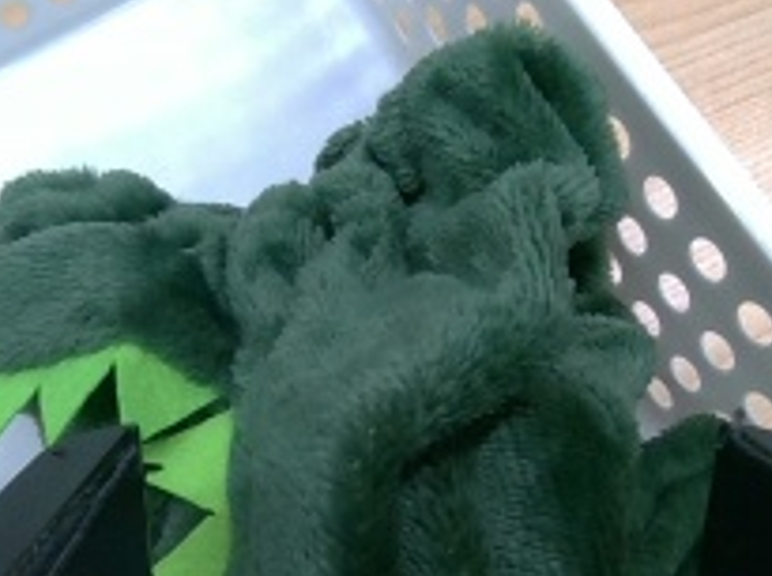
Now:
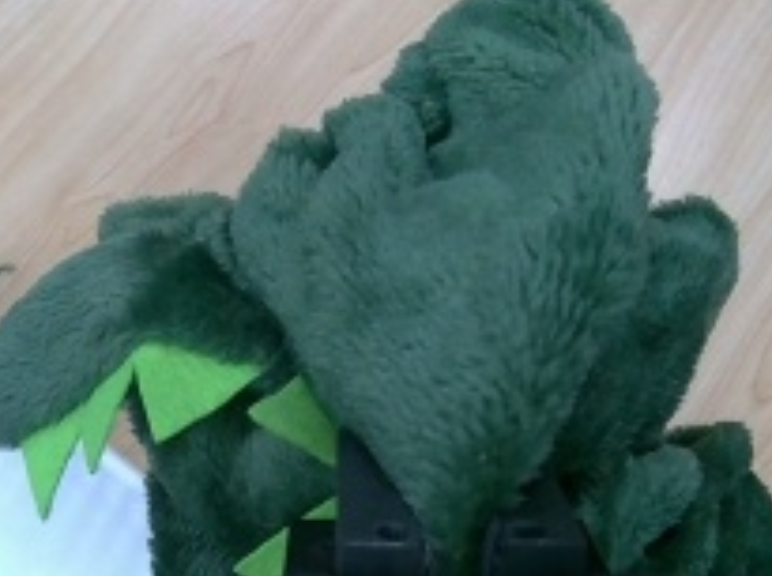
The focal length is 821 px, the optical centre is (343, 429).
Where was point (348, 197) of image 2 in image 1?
moved
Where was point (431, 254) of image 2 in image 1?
moved
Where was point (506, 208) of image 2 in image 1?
moved
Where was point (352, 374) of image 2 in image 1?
moved
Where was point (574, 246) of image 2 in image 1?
moved
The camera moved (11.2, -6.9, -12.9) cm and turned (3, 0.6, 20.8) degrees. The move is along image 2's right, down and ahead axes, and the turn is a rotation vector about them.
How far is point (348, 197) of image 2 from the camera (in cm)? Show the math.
Same point in image 1: it moved, so can't triangulate
Depth ≈ 9.3 cm
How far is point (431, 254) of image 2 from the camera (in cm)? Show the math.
Same point in image 1: it moved, so can't triangulate
Depth ≈ 8.8 cm
